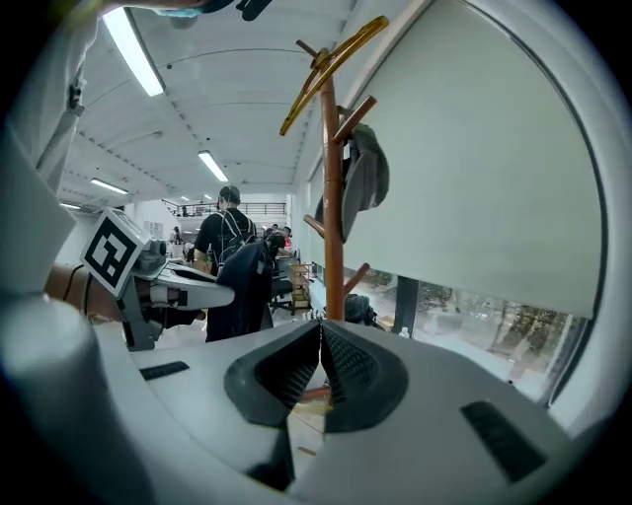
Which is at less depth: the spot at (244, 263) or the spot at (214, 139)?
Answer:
the spot at (244, 263)
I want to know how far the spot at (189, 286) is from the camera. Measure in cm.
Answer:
about 13.4 cm
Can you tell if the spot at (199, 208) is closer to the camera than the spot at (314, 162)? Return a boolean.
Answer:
false
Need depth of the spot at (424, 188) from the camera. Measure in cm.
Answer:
about 63.1 cm
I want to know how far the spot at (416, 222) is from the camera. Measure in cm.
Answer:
about 69.9 cm
